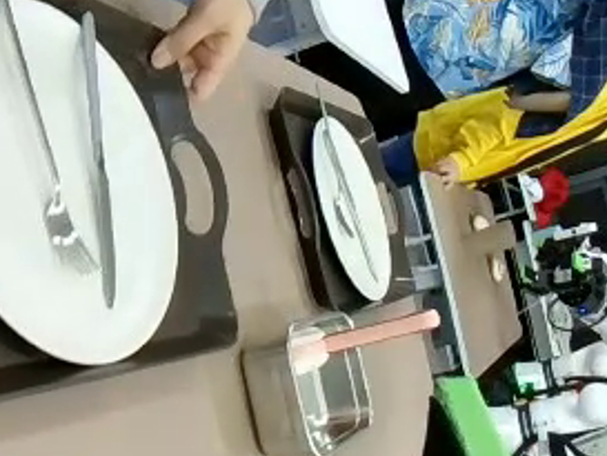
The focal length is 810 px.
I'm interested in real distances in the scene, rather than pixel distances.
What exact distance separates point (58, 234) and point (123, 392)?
127 mm

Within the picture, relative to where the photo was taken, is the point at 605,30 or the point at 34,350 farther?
the point at 605,30

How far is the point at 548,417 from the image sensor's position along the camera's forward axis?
7.198 ft

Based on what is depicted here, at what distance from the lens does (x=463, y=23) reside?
2078 mm

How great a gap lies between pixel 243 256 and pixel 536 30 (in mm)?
1503

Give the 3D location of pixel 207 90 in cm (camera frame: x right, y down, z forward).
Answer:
(-8.1, -11.8, 68.1)

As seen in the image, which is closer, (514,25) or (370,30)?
(370,30)

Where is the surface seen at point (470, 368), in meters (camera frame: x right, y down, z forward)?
(0.460, 0.383, 2.165)

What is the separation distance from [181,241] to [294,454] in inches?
8.56

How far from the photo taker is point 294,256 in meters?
0.91

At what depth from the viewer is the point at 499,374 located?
100.47 inches

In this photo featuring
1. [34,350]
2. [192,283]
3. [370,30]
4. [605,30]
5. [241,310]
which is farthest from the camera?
[605,30]

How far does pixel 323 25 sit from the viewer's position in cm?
139.1

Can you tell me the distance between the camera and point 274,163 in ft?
3.05

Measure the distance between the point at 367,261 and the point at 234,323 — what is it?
0.42 meters

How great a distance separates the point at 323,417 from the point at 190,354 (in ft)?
0.82

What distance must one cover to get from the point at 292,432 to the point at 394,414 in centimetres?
42.0

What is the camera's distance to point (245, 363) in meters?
0.72

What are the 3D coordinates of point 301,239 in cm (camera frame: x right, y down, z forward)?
(-0.2, 1.3, 94.4)

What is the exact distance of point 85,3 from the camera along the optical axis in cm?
58.6

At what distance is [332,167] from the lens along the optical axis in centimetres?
106.3

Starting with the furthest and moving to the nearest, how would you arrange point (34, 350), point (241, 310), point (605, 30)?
1. point (605, 30)
2. point (241, 310)
3. point (34, 350)

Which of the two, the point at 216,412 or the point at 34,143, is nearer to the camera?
the point at 34,143
